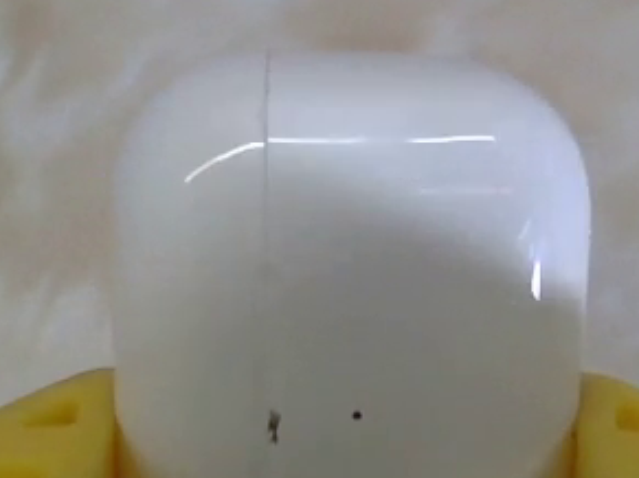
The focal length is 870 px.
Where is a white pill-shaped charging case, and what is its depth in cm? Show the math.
Pixel: (348, 292)
Opposite edges: (115, 344), (580, 344)
Apparent size = 580 - 115 = 465 px
True size: about 4.1 cm
Distance = focal length * true size / apparent size = 870 * 4.1 / 465 = 7.7 cm
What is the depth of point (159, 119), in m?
0.075
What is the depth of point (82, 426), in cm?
7.5
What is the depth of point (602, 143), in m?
0.245
